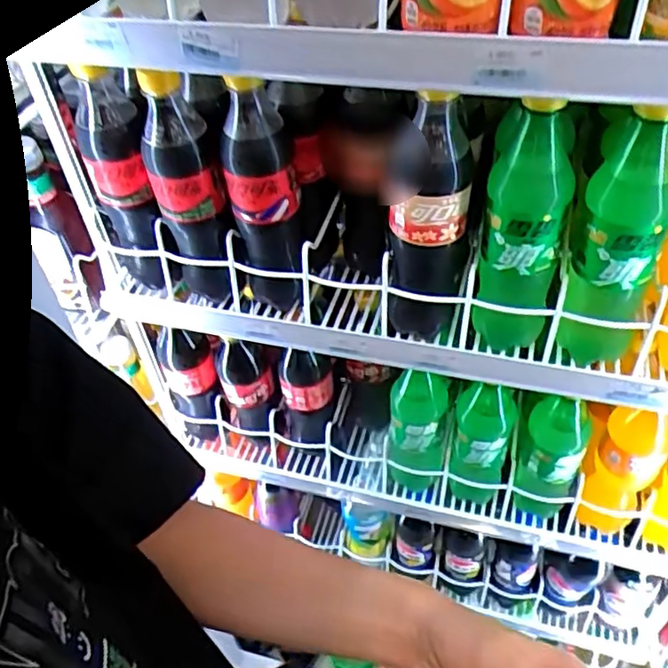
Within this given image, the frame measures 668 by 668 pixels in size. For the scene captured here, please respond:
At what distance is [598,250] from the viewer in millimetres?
458

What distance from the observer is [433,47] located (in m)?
0.362

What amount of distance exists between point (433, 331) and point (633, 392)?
173 mm

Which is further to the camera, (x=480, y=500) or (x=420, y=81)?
(x=480, y=500)

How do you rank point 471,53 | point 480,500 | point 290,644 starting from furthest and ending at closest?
point 480,500
point 290,644
point 471,53

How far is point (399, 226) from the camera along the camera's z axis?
50.3 centimetres

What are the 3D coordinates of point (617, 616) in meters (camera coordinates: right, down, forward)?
(0.386, 0.384, 0.858)

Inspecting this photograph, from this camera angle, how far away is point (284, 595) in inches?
16.01

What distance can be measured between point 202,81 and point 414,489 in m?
0.525

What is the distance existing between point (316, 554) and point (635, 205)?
0.318 metres

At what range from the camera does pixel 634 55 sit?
1.113 ft

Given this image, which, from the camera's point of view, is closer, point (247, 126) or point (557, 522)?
point (247, 126)

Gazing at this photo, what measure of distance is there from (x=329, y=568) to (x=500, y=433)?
0.302 metres

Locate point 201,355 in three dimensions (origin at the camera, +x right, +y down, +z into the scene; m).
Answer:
(-0.158, 0.026, 0.751)

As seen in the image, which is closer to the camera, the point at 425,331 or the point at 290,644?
the point at 290,644

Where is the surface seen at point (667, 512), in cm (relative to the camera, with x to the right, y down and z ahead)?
(35.9, 19.3, 68.0)

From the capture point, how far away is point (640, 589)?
809 millimetres

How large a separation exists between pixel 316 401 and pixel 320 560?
32.7 cm

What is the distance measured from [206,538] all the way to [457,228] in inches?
11.47

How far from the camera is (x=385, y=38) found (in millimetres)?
364

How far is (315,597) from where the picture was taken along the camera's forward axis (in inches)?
15.82

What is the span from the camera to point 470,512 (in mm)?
776

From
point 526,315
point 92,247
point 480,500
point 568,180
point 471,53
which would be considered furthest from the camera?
point 480,500
